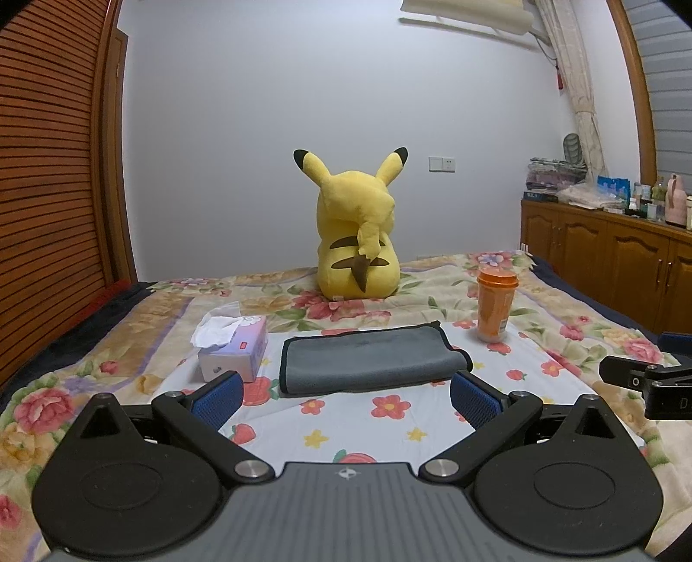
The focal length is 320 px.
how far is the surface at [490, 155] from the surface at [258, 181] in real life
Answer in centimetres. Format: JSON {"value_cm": 143.0}
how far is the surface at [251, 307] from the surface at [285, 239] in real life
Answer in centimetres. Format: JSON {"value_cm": 102.4}
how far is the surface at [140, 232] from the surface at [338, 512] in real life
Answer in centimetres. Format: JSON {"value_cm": 216.2}
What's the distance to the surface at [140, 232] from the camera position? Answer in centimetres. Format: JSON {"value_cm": 169.4}
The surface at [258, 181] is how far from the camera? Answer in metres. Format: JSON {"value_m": 1.694}
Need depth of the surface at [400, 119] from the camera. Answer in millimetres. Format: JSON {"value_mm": 1654}
